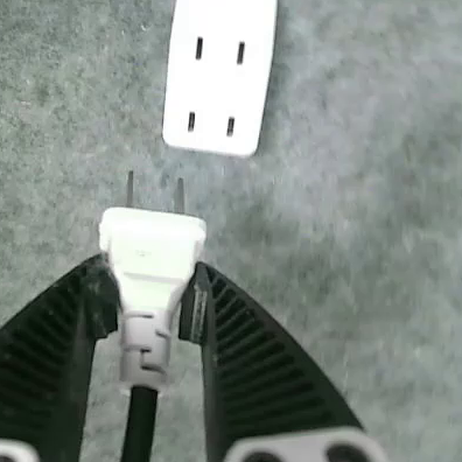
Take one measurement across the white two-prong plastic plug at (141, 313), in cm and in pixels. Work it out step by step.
Real size ≈ 4.0 cm
Edges: (132, 387), (155, 211)
Size in the image = sqrt((155 - 132)^2 + (387 - 211)^2) = 177 px
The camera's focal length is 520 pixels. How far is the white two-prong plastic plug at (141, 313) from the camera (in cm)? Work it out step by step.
Distance = focal length * real size / size in the image = 520 * 4.0 / 177 = 11.8 cm
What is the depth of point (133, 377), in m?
0.119
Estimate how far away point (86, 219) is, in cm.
20.6
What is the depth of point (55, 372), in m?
0.092
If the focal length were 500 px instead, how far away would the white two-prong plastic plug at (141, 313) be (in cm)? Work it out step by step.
Distance = focal length * real size / size in the image = 500 * 4.0 / 177 = 11.3 cm
